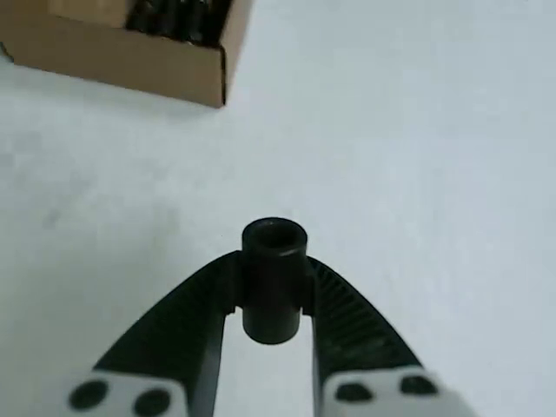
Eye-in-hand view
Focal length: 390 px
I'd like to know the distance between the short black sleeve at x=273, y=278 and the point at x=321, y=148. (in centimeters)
Best guess: 17.6 cm.
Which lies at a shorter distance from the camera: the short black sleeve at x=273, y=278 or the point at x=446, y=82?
That would be the short black sleeve at x=273, y=278.
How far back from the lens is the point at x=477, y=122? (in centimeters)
That's 31.3 cm.
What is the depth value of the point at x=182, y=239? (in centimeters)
23.6 cm.
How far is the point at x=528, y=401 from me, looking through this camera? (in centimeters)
Around 22.5 cm.
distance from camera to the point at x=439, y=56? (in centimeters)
34.1 cm or so.
